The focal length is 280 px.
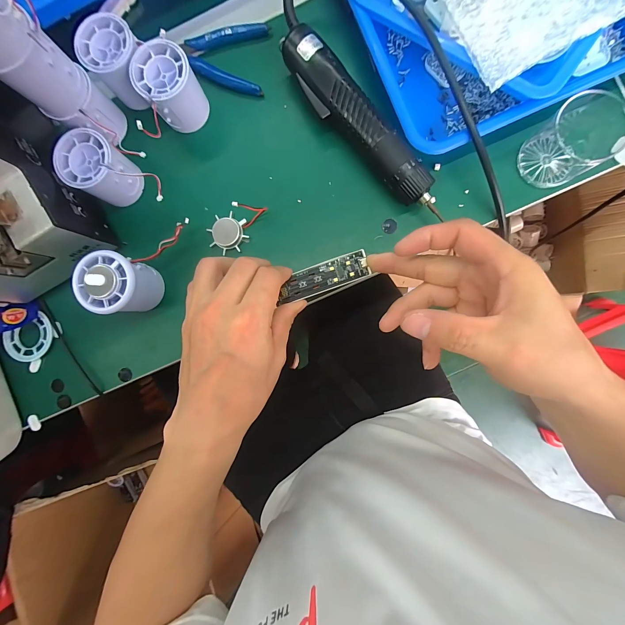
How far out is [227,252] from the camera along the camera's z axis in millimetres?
301

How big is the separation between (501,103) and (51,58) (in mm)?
406

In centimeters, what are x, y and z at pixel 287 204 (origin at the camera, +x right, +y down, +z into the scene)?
(-2.7, -11.6, 30.2)

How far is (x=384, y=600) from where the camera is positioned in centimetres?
18.1

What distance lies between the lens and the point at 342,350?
1.449 ft

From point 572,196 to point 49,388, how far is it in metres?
1.277

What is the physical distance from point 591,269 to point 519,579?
3.206ft

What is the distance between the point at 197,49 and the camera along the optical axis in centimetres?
30.3

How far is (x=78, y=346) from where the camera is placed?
306mm

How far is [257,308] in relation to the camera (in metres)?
0.195

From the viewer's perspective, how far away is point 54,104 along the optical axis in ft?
0.816

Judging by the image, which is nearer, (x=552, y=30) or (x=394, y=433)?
(x=552, y=30)

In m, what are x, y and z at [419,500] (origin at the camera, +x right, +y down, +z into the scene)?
(0.091, 0.160, 0.239)

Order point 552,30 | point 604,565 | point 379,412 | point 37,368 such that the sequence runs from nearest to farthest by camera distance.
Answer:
point 604,565
point 552,30
point 37,368
point 379,412

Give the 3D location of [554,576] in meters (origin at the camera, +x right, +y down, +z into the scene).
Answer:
(0.137, 0.149, 0.158)

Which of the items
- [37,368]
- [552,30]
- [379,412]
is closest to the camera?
[552,30]

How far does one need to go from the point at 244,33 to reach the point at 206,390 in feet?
1.205

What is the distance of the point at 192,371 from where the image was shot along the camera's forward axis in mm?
202

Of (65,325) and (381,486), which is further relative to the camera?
(65,325)

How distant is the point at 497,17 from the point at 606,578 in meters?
0.415

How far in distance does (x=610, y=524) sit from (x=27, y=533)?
1.072 meters

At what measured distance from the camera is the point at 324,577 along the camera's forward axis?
20.9cm

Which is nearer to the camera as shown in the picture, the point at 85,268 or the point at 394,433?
the point at 85,268
